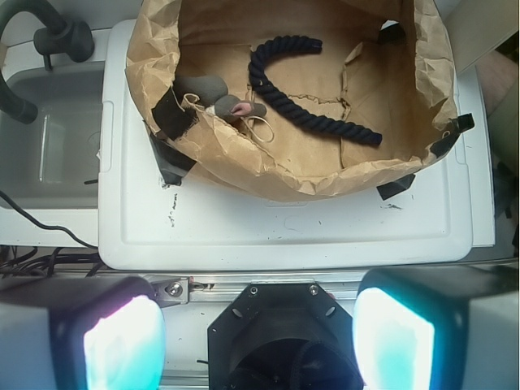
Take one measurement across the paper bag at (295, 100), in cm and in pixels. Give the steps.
Physical span: about 23.4 cm
Edges: (134, 100), (453, 100)
Span in pixels = 453 - 134 = 319 px
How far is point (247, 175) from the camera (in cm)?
17.8
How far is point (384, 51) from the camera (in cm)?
29.2
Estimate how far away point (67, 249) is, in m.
0.305
